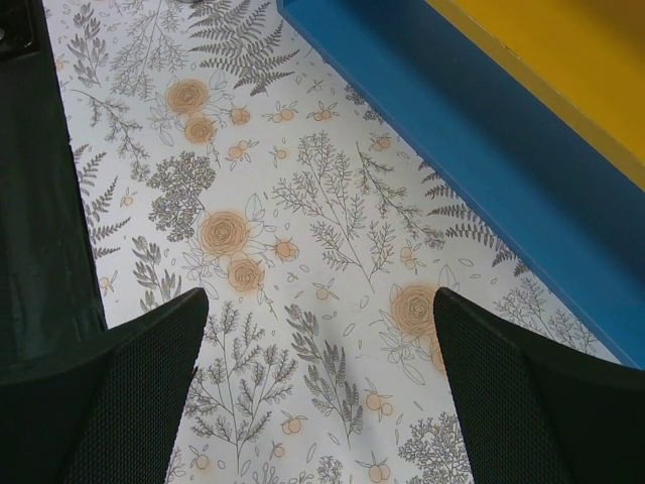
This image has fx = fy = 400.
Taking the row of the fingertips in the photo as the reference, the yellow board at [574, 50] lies above it.
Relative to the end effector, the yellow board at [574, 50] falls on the right.
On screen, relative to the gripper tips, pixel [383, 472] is lower.
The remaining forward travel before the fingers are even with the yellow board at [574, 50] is 0.14 m.
